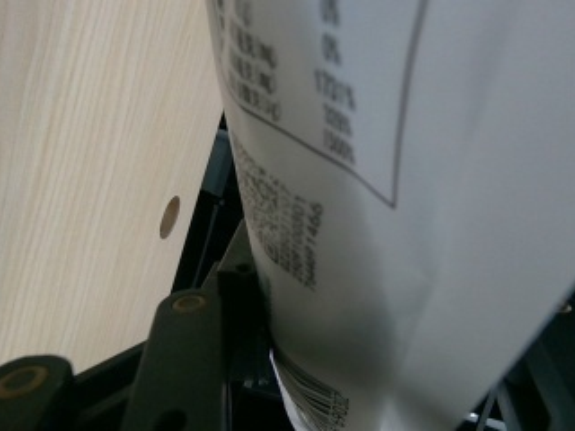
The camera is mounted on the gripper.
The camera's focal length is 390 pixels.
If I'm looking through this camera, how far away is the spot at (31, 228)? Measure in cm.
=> 22.0 cm
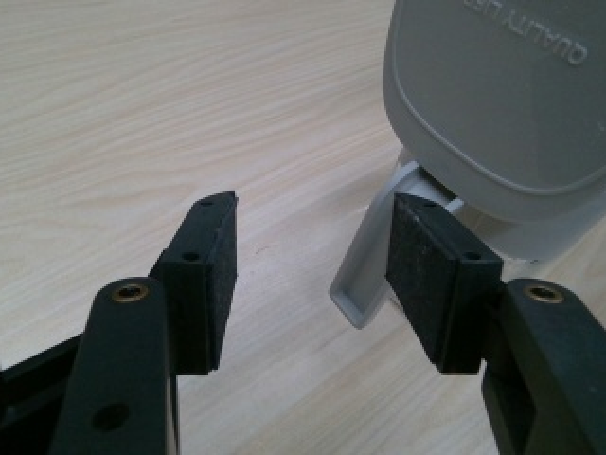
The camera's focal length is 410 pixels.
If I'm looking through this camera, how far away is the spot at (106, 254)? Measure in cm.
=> 20.3 cm
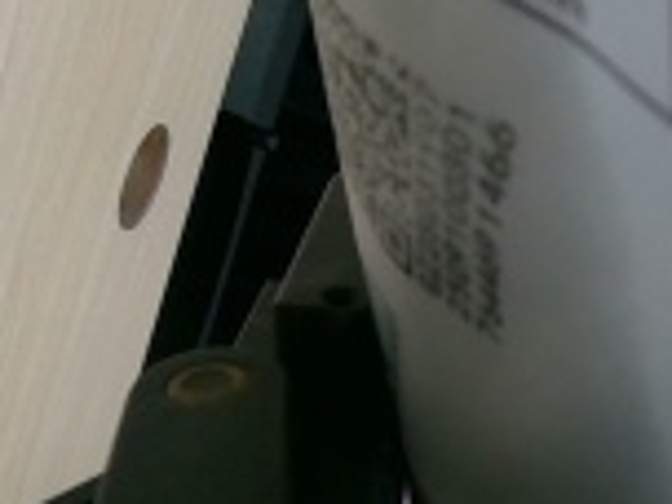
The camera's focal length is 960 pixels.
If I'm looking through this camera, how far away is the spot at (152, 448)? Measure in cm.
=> 7.2 cm
